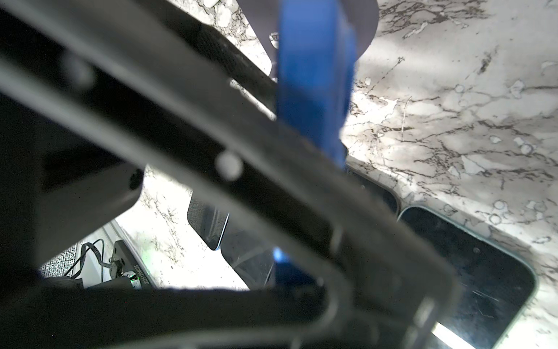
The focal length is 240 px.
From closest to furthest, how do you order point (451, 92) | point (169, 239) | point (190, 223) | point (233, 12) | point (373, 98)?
point (451, 92), point (373, 98), point (233, 12), point (190, 223), point (169, 239)

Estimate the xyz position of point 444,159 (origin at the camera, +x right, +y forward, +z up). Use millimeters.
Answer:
(109, 158, 9)

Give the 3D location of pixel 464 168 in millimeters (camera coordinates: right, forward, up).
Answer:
(117, 152, 4)

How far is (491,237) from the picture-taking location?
5.75 inches

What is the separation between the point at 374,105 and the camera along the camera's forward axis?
7.21 inches

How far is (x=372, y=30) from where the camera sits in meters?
0.182

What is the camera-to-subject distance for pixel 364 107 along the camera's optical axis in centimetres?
18.8

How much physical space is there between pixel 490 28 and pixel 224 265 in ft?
0.980

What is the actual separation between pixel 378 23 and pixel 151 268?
0.422 metres

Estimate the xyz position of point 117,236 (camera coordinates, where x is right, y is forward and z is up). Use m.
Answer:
(-0.301, 0.463, -0.107)

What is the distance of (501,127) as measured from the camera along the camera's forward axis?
14.1cm

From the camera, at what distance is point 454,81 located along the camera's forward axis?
153 mm

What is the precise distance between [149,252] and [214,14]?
0.341 metres

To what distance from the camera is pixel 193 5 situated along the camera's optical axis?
323mm

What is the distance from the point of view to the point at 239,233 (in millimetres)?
259

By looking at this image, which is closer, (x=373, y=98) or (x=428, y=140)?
(x=428, y=140)

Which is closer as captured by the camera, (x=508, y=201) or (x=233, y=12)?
(x=508, y=201)

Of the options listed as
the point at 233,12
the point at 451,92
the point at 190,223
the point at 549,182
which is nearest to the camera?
the point at 549,182

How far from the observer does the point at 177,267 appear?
0.345m

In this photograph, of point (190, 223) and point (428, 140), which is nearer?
point (428, 140)

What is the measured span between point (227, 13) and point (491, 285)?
0.333 meters

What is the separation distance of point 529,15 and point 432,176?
0.099m

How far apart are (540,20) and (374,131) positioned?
102 mm
